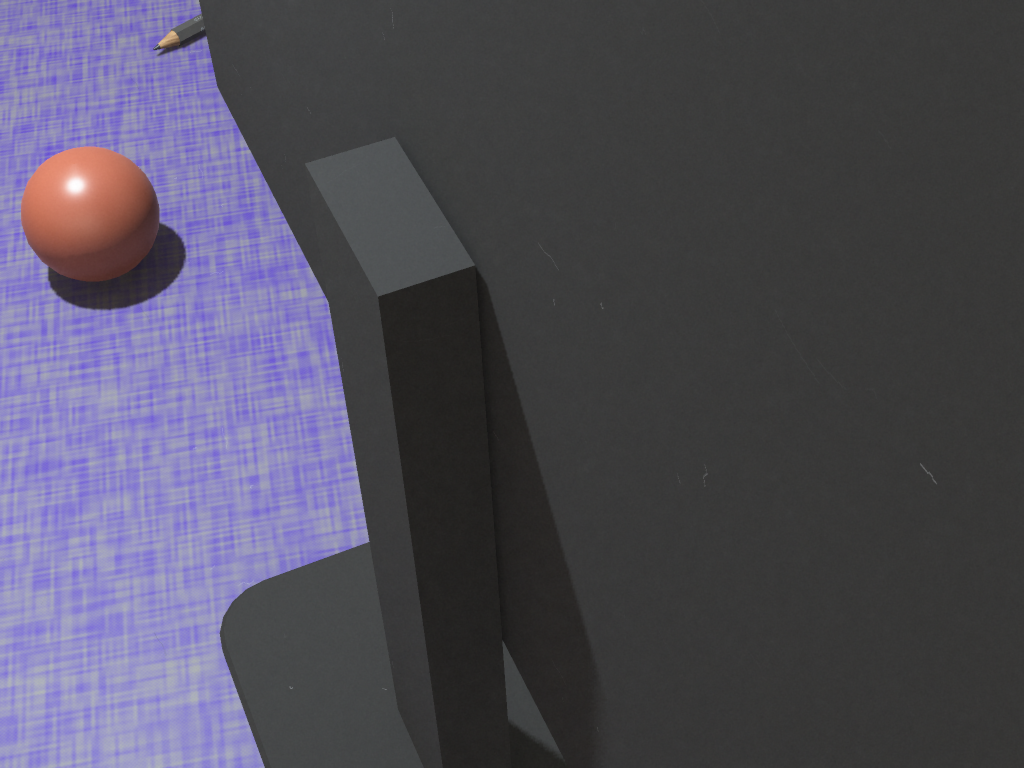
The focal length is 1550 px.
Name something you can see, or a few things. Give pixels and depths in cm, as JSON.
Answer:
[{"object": "ball", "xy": [90, 214], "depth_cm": 73.8}]

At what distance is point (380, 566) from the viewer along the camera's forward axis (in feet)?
1.688

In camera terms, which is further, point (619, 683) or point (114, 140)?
point (114, 140)

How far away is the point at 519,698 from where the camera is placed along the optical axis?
601mm

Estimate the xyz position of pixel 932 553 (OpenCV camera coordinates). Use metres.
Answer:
(0.056, 0.022, 0.205)

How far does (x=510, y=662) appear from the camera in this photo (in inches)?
24.09

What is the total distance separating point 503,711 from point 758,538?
277 mm

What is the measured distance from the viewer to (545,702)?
1.535 feet

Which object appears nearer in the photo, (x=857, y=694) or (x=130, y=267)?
(x=857, y=694)

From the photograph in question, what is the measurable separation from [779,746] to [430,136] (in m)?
0.173

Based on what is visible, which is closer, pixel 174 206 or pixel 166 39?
pixel 174 206

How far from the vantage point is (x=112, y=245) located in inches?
29.41

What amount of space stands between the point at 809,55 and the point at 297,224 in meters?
0.443

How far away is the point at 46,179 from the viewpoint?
2.438ft

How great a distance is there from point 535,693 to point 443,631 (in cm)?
3.4

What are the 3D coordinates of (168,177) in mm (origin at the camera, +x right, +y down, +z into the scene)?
(-186, -112, 840)

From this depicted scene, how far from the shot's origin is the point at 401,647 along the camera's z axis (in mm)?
531

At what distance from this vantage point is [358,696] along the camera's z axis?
60.4 centimetres
